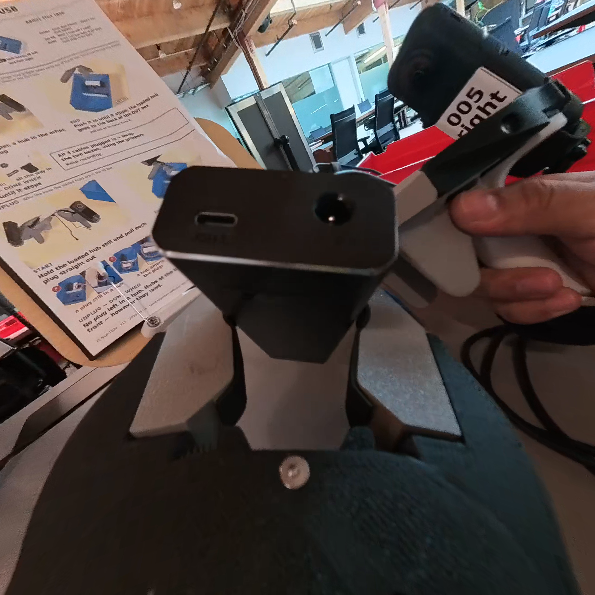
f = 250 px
**Tell me how far it is between the spot at pixel <570, 443> and the black USB hub at <277, 232>. Measure in centimeters. Return JSON.**
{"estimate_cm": 17.8}

**Where along the depth axis is the wooden board at <234, 141>, counting from the camera in centimeters? Return JSON.**
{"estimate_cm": 39.3}

**Which has more distance from the camera: the spot at pixel <291, 361> or the spot at pixel <502, 293>? Return JSON.**
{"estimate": "spot at pixel <291, 361>"}

**What distance separates the spot at pixel <570, 443> from the camera in centimeters? Return JSON.**
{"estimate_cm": 12.3}

**Work out how far the black USB hub at <277, 232> is from the camera's viewpoint. Measure in centimeters. Return JSON.**
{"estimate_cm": 5.1}

**the spot at pixel <258, 437> further from lens than the spot at pixel <455, 6>
Return JSON.**
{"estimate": false}

